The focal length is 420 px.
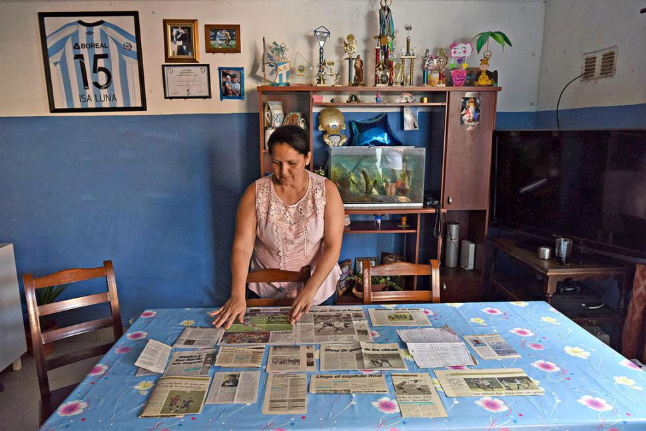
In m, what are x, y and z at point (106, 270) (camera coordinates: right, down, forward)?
(-0.90, 0.23, 1.76)

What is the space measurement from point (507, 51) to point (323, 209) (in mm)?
2001

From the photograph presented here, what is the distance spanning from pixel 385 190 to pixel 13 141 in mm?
2538

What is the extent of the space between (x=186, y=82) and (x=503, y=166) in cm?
218

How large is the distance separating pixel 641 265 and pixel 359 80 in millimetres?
1856

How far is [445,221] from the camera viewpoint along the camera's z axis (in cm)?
309

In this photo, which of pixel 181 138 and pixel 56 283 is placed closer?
pixel 56 283

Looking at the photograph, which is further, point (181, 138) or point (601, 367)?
point (181, 138)

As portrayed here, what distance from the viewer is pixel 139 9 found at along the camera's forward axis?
2770 mm

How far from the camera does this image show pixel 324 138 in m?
2.87

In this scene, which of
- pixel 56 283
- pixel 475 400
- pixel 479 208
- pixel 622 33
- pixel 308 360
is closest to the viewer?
pixel 475 400

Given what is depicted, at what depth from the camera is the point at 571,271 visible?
2227 mm

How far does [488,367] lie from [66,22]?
10.3 feet

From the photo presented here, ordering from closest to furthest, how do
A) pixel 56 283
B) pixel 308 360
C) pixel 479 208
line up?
pixel 308 360 → pixel 56 283 → pixel 479 208

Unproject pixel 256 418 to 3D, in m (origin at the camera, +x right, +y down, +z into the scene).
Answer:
(-0.17, 0.52, 1.09)

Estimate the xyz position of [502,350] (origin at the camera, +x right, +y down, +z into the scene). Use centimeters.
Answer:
(60, 45, 141)

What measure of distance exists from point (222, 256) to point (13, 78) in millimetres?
1810

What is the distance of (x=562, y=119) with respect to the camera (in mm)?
2740

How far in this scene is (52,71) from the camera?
2.80 metres

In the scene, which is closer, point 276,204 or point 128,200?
point 276,204

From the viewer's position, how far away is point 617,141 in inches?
81.2

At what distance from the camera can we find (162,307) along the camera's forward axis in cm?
317

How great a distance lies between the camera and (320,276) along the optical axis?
1.80m
